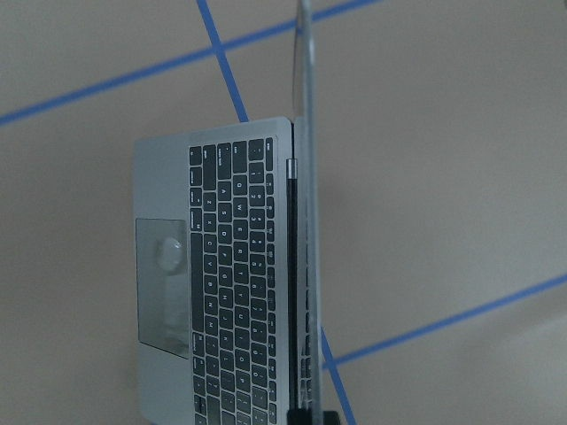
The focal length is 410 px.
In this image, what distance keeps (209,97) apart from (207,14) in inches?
3.50

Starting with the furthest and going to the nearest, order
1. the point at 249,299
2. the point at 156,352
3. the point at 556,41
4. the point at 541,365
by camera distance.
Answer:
1. the point at 541,365
2. the point at 556,41
3. the point at 156,352
4. the point at 249,299

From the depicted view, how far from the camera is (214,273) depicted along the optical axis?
12.86 inches

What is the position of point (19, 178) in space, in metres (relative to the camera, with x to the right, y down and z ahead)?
(-0.292, -0.040, 0.454)

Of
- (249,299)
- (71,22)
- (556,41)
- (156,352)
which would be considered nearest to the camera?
(249,299)

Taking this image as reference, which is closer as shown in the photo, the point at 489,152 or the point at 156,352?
the point at 156,352

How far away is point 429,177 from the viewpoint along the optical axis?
483mm

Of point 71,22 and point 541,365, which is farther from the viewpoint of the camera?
point 541,365

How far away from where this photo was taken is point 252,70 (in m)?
0.458

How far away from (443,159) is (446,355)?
0.240m

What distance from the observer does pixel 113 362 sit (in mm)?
482

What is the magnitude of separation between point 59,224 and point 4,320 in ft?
0.428

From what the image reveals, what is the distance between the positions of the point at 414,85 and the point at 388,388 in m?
0.365

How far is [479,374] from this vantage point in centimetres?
51.3

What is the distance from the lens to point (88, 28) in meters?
0.443

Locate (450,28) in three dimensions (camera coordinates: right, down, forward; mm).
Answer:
(189, -211, 465)

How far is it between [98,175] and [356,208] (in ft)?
0.968

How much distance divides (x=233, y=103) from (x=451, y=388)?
43.6cm

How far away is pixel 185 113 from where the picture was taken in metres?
0.458

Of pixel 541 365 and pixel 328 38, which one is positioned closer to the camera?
pixel 328 38

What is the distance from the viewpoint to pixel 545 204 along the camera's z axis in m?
0.493

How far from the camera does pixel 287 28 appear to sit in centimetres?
45.6

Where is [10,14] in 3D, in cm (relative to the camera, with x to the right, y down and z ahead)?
(-29.3, -21.4, 43.7)
